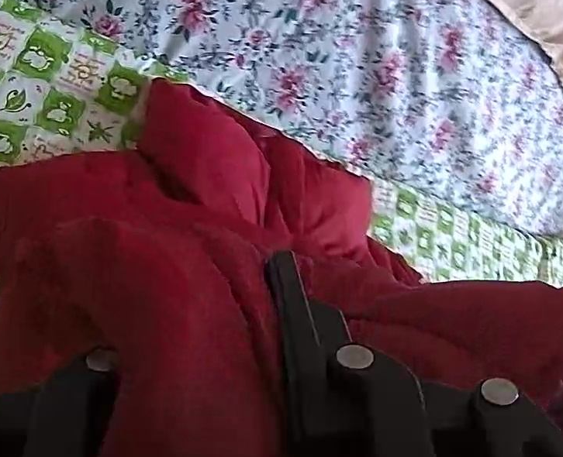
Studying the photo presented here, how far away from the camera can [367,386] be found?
80 millimetres

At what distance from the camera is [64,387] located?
0.07 meters

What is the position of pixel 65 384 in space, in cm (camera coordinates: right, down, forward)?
(-3.7, 2.9, 7.6)

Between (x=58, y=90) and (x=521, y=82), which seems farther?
(x=521, y=82)

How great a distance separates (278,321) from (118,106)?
1.193ft

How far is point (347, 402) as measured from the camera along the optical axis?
0.08 metres

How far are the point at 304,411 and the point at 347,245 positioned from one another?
0.42 metres

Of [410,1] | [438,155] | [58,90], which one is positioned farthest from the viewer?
[438,155]

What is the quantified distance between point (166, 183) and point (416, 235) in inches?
14.56

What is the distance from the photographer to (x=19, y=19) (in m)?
0.34

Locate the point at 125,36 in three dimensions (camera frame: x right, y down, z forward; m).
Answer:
(-0.150, -0.183, 0.414)

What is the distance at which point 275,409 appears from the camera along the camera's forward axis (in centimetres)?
9.1

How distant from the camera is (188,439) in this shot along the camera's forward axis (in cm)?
7.6

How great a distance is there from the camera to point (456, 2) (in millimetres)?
474

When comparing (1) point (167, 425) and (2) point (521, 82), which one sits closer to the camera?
(1) point (167, 425)

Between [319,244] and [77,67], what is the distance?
11.11 inches

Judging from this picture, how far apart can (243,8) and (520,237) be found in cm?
66.2

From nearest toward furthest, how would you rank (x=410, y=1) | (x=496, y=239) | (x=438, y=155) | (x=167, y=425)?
(x=167, y=425), (x=410, y=1), (x=438, y=155), (x=496, y=239)

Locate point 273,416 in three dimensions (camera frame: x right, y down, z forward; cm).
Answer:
(-0.1, 3.7, 8.9)

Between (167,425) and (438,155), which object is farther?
(438,155)

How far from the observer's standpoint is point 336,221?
0.48m

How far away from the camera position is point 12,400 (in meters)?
0.07
